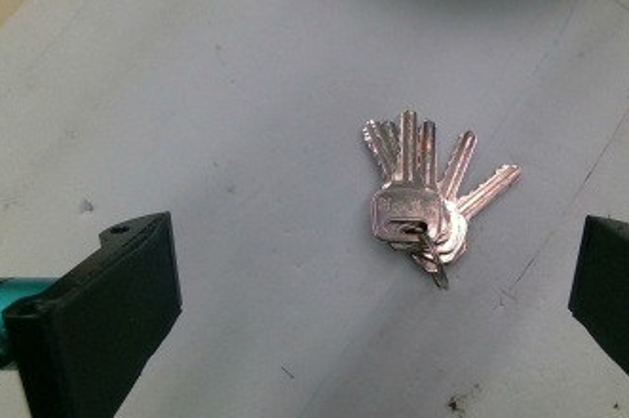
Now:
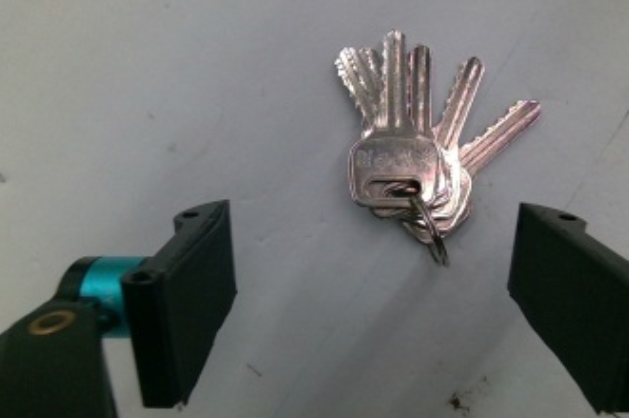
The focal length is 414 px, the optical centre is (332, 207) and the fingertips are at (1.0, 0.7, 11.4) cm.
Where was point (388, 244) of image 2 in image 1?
[400, 272]
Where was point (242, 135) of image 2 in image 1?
[287, 183]
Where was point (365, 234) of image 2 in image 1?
[383, 264]
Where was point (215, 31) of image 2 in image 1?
[270, 102]
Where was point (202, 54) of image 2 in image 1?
[258, 119]
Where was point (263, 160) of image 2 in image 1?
[303, 202]
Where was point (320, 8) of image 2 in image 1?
[351, 90]
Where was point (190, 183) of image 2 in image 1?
[243, 218]
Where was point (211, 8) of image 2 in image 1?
[268, 85]
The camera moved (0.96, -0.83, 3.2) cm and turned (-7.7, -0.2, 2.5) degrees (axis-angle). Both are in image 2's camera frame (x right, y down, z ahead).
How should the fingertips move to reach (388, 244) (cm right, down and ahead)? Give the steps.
Same point in image 1: (400, 272)
Lens distortion: small
Without the rotation = (400, 272) rotated by (7.7, 0.2, -2.5) degrees = (402, 213)
Parallax in y = 213 - 244 = -31 px
Pixels from centre = 213 - 207 = 6 px
Depth = (focal length × move down - pixels from centre × move ahead) / parallax = (414 × (-0.83) - 6 × 3.2) / (-31) = (-343.62 - 19.2) / (-31) = -362.82 / (-31) = 11.7 cm
Right of the camera = (x - centre x) × depth / focal length = (388 - 332) × 11.7 / 414 = 1.6 cm
Down from the camera = (y - centre y) × depth / focal length = (244 - 207) × 11.7 / 414 = 1.0 cm
From the fingertips = (right, down, depth) - fingertips = (1.6, 1.0, 11.7) - (1.0, 0.7, 11.4) = (0.6, 0.3, 0.3) cm
Would closing now pinch that exact spot? yes
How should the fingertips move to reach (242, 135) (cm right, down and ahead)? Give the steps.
Same point in image 1: (287, 183)
Lens distortion: small
Without the rotation = (287, 183) rotated by (7.7, 0.2, -2.5) degrees = (285, 128)
Parallax in x = 285 - 242 = 43 px
Pixels from centre = 285 - 332 = -47 px
Depth = (focal length × move right - pixels from centre × move ahead) / parallax = (414 × 0.96 - (-47) × 3.2) / 43 = (397.44 - (-150.4)) / 43 = 547.84 / 43 = 12.7 cm
Right of the camera = (x - centre x) × depth / focal length = (242 - 332) × 12.7 / 414 = -2.8 cm
Down from the camera = (y - centre y) × depth / focal length = (135 - 207) × 12.7 / 414 = -2.2 cm
From the fingertips = (right, down, depth) - fingertips = (-2.8, -2.2, 12.7) - (1.0, 0.7, 11.4) = (-3.8, -2.9, 1.3) cm
Would closing now pinch that exact spot? no
